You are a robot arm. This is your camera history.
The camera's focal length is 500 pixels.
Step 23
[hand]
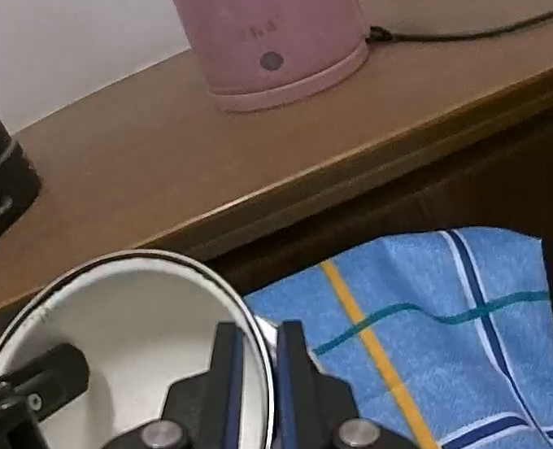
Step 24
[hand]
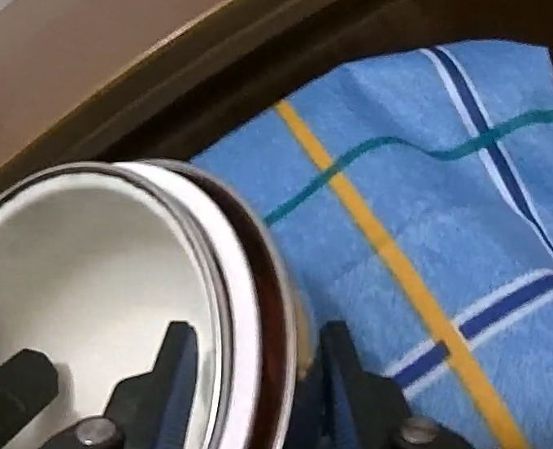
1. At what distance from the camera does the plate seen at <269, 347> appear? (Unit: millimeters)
88mm.
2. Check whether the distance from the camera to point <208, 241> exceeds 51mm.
Yes.
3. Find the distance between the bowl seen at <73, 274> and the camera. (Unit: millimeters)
143mm.
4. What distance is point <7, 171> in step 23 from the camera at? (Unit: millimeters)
357mm.
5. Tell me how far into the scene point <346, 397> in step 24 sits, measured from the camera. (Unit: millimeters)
89mm.
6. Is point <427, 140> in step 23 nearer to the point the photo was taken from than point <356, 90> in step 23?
Yes.
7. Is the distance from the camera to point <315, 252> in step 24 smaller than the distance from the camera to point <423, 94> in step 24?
Yes.
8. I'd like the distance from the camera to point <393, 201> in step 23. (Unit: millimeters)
307mm.
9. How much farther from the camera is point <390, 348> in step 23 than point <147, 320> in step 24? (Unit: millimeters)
79mm.
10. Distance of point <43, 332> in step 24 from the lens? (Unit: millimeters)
146mm.
